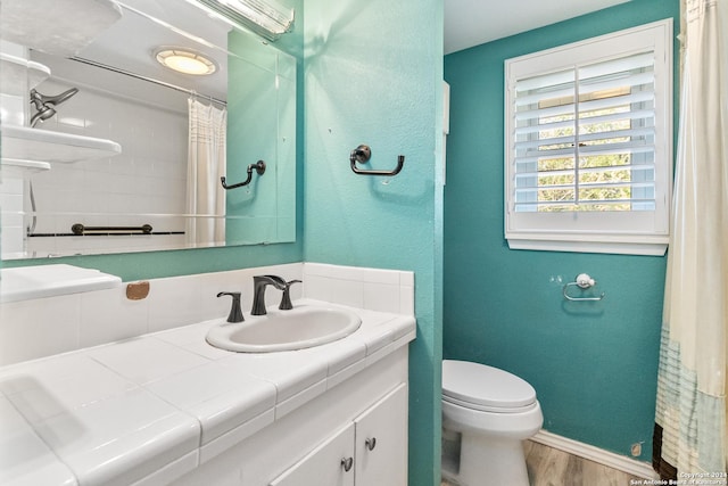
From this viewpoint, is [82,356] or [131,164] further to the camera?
[131,164]

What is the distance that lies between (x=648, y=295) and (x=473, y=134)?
120cm

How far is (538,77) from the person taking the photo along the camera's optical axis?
188 cm

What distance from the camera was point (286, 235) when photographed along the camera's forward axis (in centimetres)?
146

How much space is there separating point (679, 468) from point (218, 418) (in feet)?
5.47

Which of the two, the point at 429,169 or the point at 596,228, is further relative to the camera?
the point at 596,228

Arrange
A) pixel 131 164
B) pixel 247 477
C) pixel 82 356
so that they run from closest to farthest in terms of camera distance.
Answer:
pixel 247 477 < pixel 82 356 < pixel 131 164

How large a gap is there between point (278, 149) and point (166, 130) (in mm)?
444

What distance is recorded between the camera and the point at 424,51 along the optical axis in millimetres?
1211

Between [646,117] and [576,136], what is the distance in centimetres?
29

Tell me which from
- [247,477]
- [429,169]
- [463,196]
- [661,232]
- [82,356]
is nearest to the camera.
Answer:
[247,477]

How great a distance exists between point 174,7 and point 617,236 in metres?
2.03

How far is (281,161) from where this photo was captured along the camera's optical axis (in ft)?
4.79

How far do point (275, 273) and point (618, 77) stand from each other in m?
1.85

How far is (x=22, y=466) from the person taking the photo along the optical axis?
45 cm

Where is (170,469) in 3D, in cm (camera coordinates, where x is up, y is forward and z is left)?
(-34, 52, 29)

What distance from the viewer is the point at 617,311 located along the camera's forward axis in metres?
1.71

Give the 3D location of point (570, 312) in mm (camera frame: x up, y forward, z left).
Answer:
(-361, 1824, -1073)

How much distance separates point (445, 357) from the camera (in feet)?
7.47

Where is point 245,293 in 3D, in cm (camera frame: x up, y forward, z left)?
(-18, 128, 43)

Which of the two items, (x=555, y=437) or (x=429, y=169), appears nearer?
(x=429, y=169)

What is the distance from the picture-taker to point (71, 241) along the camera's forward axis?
896mm

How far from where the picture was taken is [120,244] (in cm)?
98
